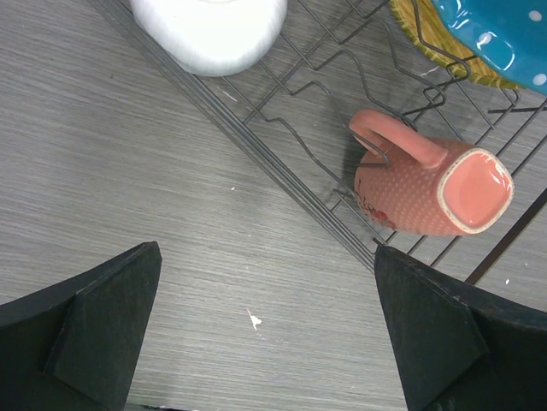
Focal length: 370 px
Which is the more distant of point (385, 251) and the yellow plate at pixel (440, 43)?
yellow plate at pixel (440, 43)
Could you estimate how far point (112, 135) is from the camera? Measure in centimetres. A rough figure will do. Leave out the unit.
31
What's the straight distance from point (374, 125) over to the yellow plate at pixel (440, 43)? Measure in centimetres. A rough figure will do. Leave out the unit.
14
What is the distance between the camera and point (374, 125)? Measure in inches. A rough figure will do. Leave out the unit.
10
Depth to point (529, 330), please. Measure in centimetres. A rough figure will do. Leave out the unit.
6
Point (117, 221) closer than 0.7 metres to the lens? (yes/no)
yes
